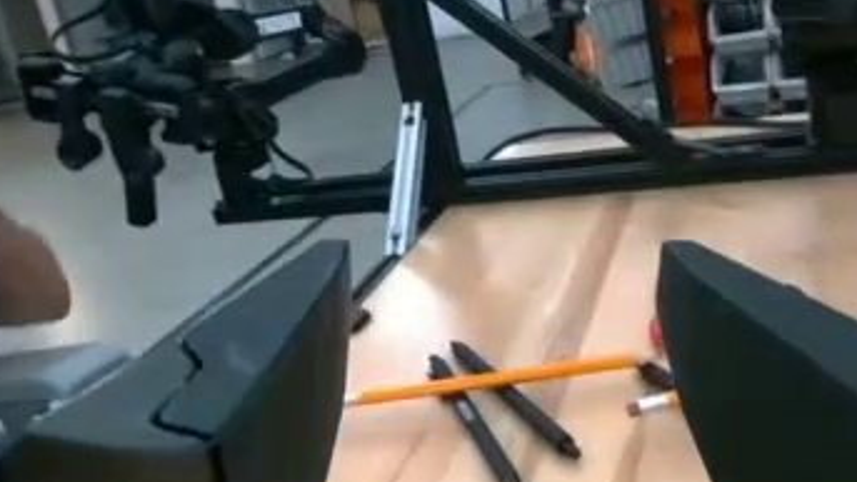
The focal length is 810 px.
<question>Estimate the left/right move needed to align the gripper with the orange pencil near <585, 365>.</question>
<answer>3.0in right</answer>
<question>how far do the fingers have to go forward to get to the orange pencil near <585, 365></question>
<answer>10.7in</answer>
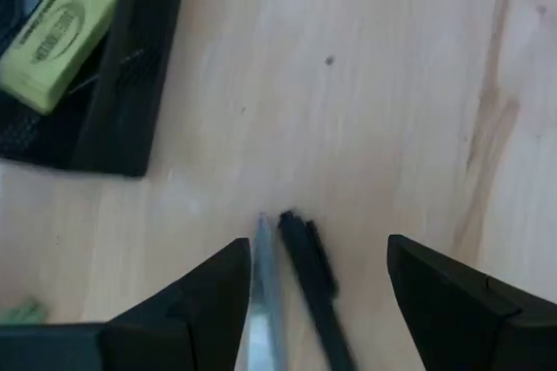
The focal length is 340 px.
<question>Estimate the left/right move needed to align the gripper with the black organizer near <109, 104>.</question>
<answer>2.8in left</answer>
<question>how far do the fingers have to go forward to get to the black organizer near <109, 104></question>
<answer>0.9in</answer>
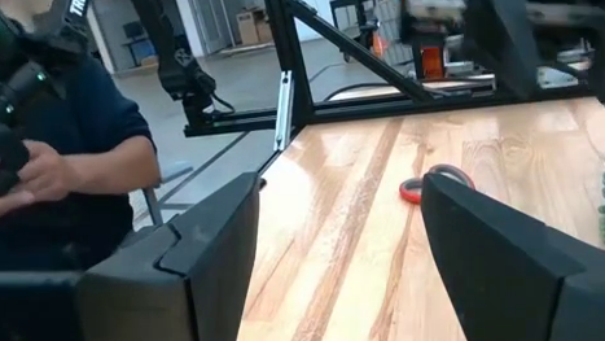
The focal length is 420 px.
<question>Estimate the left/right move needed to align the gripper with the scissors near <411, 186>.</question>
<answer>4.6in right</answer>
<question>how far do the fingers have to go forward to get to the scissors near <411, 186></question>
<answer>12.8in</answer>
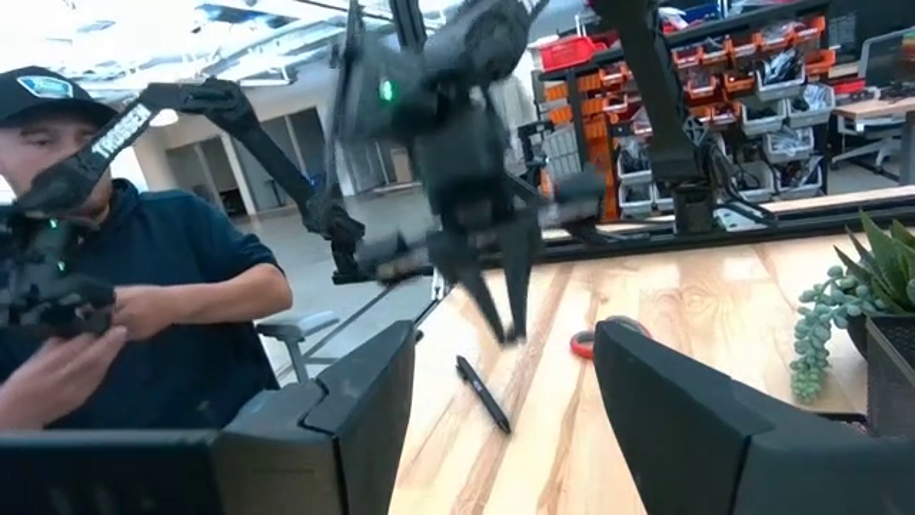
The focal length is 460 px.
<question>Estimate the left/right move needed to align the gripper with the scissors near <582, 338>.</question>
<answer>4.6in right</answer>
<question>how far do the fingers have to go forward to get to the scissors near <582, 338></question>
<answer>12.7in</answer>
